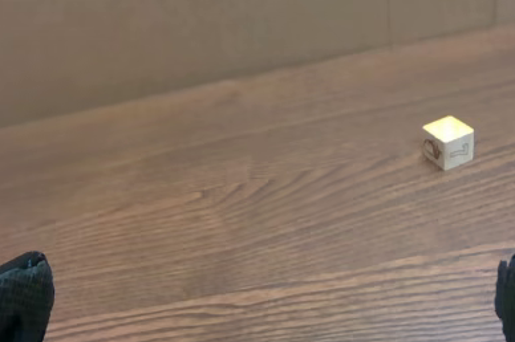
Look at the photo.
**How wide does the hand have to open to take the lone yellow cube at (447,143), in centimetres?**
around 4.0 cm

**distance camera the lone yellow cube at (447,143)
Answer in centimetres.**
around 35.0 cm

